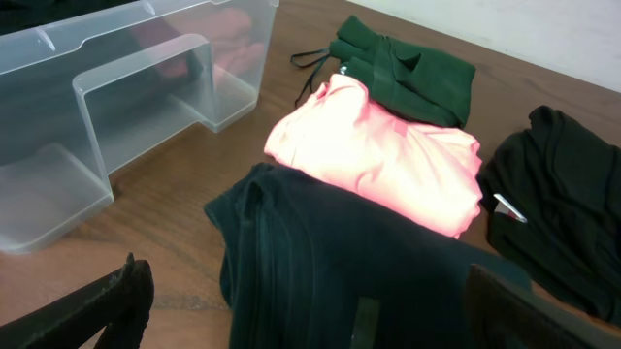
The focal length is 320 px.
Q: The container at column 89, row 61: lateral and vertical shift needed to align the TCP? [centimeters]
A: Left by 11.9 centimetres / up by 5.6 centimetres.
Q: Report the distance the dark garment at column 333, row 262 lies ahead of the fingertips along the gripper's heading. [centimeters]
A: 6.8 centimetres.
Q: is it lined up with the dark garment at column 333, row 262 within 3 centimetres or not
(yes/no)
A: No.
Q: If the gripper moves 20 centimetres in the direction it points, is it still short of the container, or not? (yes/no)
A: No.
